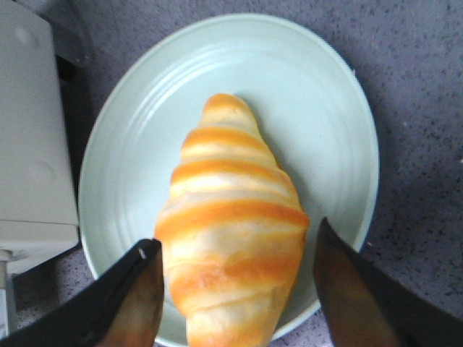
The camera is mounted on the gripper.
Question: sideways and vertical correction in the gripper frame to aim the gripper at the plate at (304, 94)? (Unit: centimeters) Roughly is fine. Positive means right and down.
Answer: 4, -4

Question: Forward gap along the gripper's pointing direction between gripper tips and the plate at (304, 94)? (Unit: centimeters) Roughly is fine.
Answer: 11

